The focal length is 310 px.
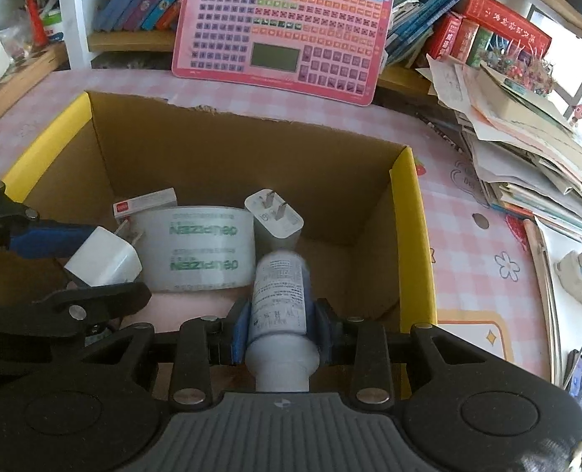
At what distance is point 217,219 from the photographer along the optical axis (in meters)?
0.169

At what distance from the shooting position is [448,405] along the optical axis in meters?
0.049

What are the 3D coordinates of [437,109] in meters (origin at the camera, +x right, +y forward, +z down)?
(0.269, 0.491, -0.228)

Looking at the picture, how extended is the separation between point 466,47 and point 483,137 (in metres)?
0.309

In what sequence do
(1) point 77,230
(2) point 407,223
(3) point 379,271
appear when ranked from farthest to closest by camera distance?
(3) point 379,271 > (2) point 407,223 > (1) point 77,230

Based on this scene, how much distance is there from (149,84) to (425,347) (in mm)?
494

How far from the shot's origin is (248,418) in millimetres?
48

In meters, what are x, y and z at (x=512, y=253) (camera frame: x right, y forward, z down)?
(0.284, 0.324, 0.024)

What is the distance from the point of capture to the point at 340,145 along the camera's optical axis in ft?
0.645

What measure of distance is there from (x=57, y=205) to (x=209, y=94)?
0.295m

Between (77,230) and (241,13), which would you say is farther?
(241,13)

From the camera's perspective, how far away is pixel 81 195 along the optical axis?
0.689ft

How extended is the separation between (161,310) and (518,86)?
21.14 inches

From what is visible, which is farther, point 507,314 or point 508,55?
point 508,55

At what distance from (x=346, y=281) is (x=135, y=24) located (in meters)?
0.585

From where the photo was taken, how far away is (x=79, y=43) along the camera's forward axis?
0.382 metres

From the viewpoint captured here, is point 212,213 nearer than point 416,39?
Yes

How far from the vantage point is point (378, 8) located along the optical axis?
0.367 m

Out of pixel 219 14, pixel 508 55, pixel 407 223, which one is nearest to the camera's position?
pixel 407 223

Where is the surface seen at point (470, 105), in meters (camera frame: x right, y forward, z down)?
(0.241, 0.340, -0.173)

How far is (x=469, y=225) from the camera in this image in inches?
13.30

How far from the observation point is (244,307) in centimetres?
12.7

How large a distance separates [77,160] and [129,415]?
216mm
